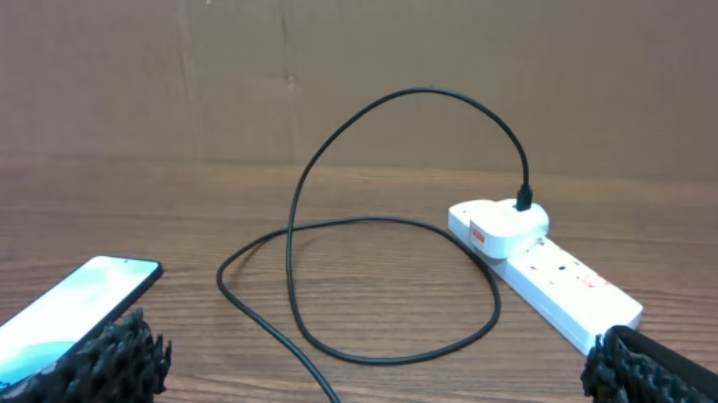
Q1. Distance the end effector must still advance to draw even with the phone at (66, 317)?
A: 19.7cm
B: 6.1cm
C: 11.0cm
A1. A

Q2. Distance the end effector must still advance to draw even with the power strip at (583, 304)?
A: 19.7cm
B: 7.5cm
C: 12.2cm
A2. A

